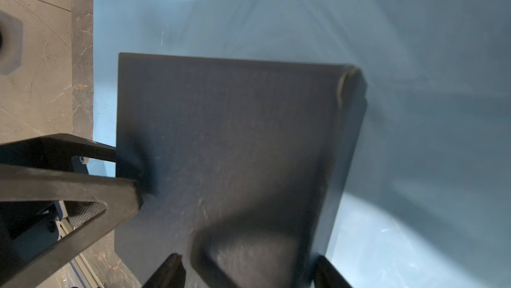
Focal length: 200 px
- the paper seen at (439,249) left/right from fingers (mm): 95 to the right
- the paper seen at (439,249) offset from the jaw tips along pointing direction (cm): 0.9
